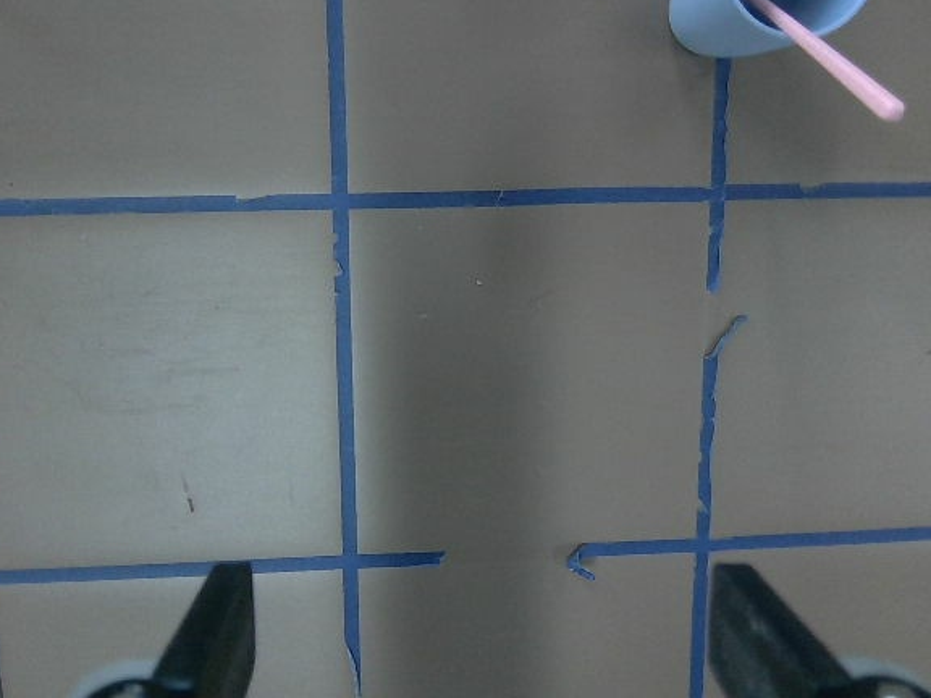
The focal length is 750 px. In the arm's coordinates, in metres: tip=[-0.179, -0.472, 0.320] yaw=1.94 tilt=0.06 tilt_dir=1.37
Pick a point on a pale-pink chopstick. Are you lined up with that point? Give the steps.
Pale-pink chopstick: pixel (836, 63)
Where the gripper would land: (410, 332)
Error right in the image ~ 0.180 m
Error up in the image ~ 0.141 m
Image right, in the arm's axes = (cos(yaw), sin(yaw)) = (cos(1.94), sin(1.94)) = (-0.361, 0.933)
Image up, in the arm's axes = (-sin(yaw), cos(yaw)) = (-0.933, -0.361)
Move = error right * image right + error up * image up = 0.180 * (-0.361, 0.933) + 0.141 * (-0.933, -0.361) = (-0.197, 0.117) m
Target = tip + move = (-0.179, -0.472) + (-0.197, 0.117) = (-0.376, -0.355) m
Distance to move = sqrt((-0.197)**2 + 0.117**2) = 0.229 m
Lined up (within 0.02 m)? 0.229 >= 0.02, so no
